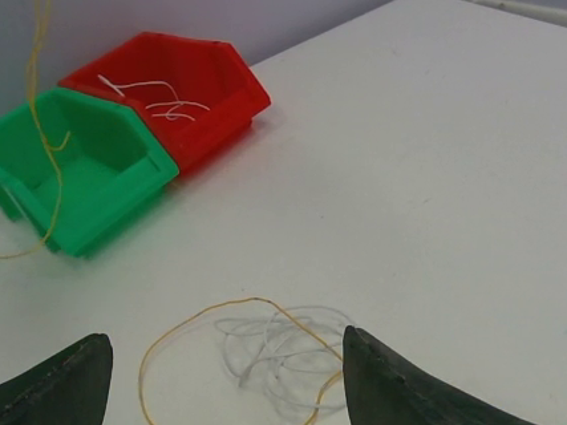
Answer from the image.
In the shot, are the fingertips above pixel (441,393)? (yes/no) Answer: Yes.
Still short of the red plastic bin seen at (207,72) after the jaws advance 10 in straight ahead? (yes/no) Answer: yes
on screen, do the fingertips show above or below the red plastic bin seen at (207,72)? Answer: In the camera image, the fingertips are below the red plastic bin seen at (207,72).
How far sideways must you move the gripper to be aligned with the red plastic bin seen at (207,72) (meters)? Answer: 0.029 m to the left, more or less.
